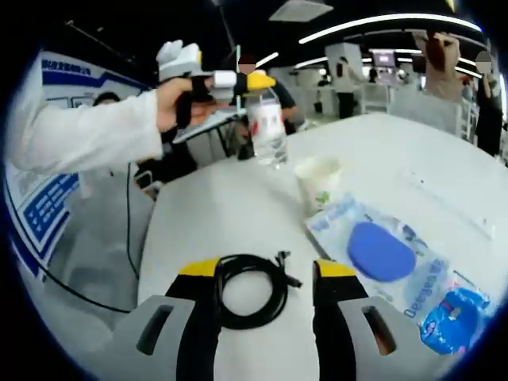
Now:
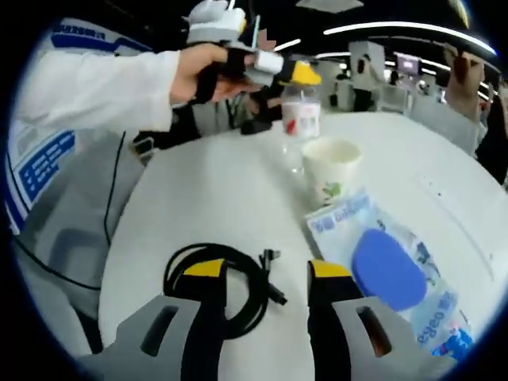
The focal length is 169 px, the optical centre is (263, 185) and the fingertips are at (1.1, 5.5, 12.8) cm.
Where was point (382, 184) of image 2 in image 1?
[368, 185]
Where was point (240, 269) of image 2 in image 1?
[261, 270]
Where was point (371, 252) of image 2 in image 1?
[363, 240]
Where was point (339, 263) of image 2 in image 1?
[342, 263]
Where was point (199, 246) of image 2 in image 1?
[228, 257]
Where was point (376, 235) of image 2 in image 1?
[365, 226]
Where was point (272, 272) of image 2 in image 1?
[286, 267]
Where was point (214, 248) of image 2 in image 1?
[241, 257]
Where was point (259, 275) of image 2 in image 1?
[278, 272]
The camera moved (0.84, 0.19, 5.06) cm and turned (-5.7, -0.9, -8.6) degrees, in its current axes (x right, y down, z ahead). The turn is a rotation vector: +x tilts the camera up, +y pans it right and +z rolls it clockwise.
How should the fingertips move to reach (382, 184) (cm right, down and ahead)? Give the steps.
In image 1: (368, 185)
Lens distortion: too large to triangulate
Estimated depth: about 24.1 cm
Right of the camera: about 20.9 cm
Down from the camera: about -0.2 cm
Offset = (right, down, depth) - fingertips = (20.9, -0.2, 24.1) - (1.1, 5.5, 12.8) = (19.8, -5.7, 11.3) cm
Between the fingers? no
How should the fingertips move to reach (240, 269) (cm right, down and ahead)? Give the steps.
In image 1: (261, 270)
Lens distortion: small
With the camera's turn undone = (261, 270) rotated by (5.7, 0.9, 8.6) degrees = (253, 249)
Disparity in y = 249 - 269 = -20 px
Pixels from centre = 249 - 185 = 64 px
Depth = (focal length * move down - pixels from centre * move ahead) / disparity = (169 * 0.19 - 64 * 5.06) / (-20) = (32.11 - 323.84) / (-20) = -291.73 / (-20) = 14.6 cm
Right of the camera: about -2.3 cm
Down from the camera: about 8.0 cm
Offset = (right, down, depth) - fingertips = (-2.3, 8.0, 14.6) - (1.1, 5.5, 12.8) = (-3.4, 2.5, 1.8) cm
Between the fingers? no
